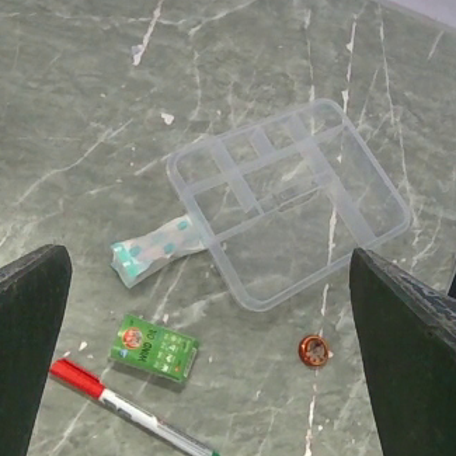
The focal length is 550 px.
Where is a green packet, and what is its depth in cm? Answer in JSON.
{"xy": [152, 347], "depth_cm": 40.8}
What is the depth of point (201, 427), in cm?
41.6
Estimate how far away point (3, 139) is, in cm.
46.3
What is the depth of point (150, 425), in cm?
39.7
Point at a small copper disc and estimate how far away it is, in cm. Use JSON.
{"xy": [313, 350], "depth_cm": 46.4}
